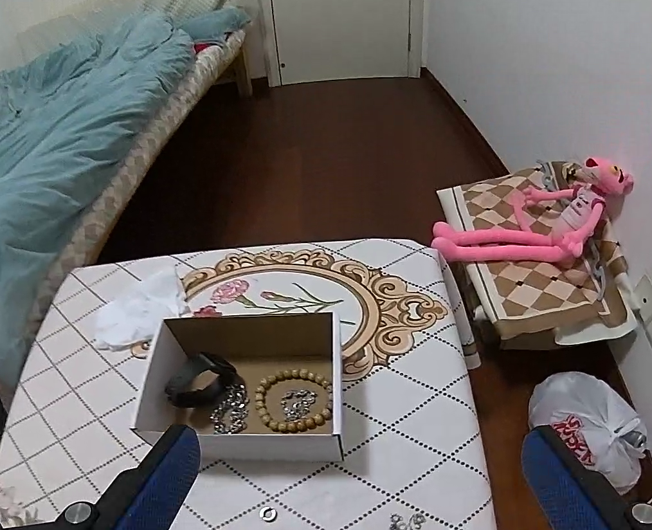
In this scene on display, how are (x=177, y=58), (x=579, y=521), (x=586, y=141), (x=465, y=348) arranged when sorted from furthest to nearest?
(x=177, y=58) > (x=586, y=141) > (x=465, y=348) > (x=579, y=521)

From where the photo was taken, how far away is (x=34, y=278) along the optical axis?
1.574ft

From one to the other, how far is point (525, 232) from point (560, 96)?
1.407 feet

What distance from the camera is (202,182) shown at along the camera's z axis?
59.56 inches

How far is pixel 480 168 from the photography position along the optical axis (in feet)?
4.78

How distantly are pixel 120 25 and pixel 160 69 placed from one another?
35.24 inches

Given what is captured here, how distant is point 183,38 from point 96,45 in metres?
0.63

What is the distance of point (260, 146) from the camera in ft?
5.54

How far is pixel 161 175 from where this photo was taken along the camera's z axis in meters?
1.61

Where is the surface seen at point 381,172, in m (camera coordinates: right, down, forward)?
(0.204, -0.353, 1.462)

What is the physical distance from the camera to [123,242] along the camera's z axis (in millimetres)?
1297

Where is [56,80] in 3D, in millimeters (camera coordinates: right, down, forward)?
(-1239, -885, 1366)

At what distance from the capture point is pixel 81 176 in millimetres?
620

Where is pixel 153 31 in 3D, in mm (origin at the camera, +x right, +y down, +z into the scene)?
(-688, -938, 1266)

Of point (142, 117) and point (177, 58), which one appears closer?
point (142, 117)

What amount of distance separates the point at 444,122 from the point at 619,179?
123.9cm

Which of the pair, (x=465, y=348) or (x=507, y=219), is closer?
(x=465, y=348)

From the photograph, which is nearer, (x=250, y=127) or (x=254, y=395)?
(x=254, y=395)

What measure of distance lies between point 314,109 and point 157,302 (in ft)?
5.62

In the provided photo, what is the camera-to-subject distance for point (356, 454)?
32.3cm

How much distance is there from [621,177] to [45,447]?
1060 mm

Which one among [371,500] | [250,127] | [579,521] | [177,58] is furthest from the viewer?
[250,127]

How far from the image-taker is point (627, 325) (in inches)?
24.81
